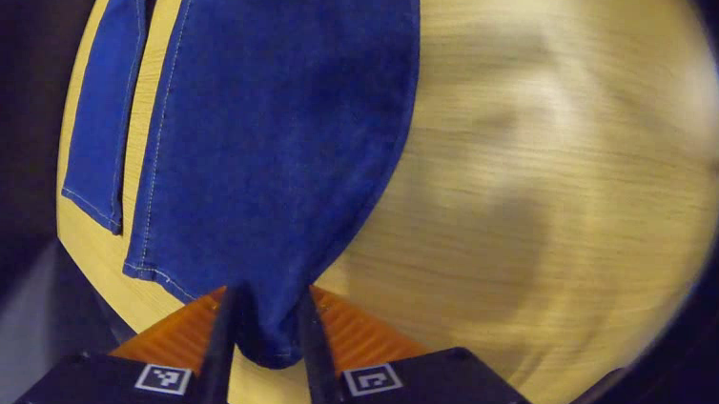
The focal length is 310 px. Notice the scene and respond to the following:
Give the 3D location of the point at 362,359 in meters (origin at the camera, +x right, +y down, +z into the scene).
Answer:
(0.005, 0.062, 0.094)

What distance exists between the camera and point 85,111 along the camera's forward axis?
0.24 metres

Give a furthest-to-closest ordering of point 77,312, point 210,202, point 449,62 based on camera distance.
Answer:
1. point 77,312
2. point 210,202
3. point 449,62

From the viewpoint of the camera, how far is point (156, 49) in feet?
0.60

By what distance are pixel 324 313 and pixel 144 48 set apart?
0.28 metres

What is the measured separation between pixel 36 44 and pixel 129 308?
1.440 ft

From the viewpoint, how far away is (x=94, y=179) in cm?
23.1

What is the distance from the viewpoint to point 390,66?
121 millimetres

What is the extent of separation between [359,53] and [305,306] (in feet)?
0.43

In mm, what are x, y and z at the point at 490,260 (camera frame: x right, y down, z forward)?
(57, 29, 120)

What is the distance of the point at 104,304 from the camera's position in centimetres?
36.3

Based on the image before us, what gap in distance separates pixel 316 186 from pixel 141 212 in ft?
0.48

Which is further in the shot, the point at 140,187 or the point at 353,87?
the point at 140,187

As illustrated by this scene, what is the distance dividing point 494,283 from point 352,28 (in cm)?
14.4

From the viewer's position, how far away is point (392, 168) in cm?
12.9

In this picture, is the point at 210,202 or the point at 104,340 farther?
the point at 104,340

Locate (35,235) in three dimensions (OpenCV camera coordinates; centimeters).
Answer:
(-49.2, 9.6, 27.6)

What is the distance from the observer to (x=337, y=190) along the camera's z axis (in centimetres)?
13.5

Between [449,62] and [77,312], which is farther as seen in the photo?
[77,312]

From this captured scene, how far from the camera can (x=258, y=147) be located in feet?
0.48

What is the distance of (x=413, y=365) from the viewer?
0.09 m

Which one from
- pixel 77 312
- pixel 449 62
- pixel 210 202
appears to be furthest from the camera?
pixel 77 312

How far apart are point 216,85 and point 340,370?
0.18 m
